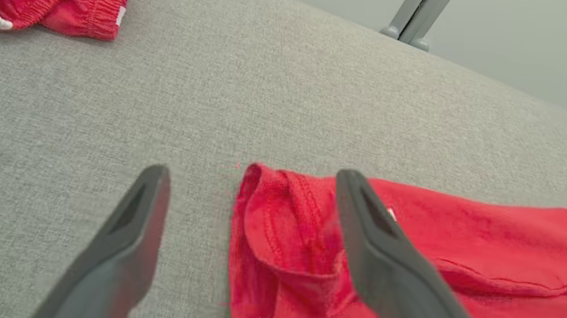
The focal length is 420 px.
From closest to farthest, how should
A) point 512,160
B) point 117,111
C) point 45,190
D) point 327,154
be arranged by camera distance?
point 45,190, point 117,111, point 327,154, point 512,160

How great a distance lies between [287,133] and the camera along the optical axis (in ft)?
0.952

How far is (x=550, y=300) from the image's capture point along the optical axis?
0.281 metres

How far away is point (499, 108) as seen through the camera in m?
0.452

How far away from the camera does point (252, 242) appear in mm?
211

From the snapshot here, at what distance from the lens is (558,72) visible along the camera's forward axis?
0.911 metres

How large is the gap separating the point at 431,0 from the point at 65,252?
833 millimetres

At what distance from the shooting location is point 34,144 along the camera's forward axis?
0.212 meters

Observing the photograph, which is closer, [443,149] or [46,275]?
[46,275]

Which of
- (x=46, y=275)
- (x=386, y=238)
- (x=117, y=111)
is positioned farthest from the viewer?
(x=117, y=111)

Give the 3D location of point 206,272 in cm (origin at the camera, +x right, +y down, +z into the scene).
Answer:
(-3.9, 5.8, 20.8)

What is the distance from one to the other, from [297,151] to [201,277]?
0.372 ft

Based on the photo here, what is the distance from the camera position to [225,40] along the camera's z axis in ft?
1.112

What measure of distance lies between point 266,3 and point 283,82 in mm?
137

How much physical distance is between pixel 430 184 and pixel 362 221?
239 mm

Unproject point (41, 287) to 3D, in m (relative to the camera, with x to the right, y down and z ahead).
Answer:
(-0.109, 0.058, 0.175)

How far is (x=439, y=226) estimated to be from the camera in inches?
11.07

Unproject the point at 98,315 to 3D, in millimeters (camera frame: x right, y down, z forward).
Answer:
(-30, 26, 65)

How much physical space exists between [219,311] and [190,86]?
15.6cm

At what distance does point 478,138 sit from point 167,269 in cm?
30.5

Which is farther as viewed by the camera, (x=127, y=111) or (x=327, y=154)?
(x=327, y=154)

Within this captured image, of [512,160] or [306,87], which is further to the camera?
[512,160]

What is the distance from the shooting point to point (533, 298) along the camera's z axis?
0.914ft
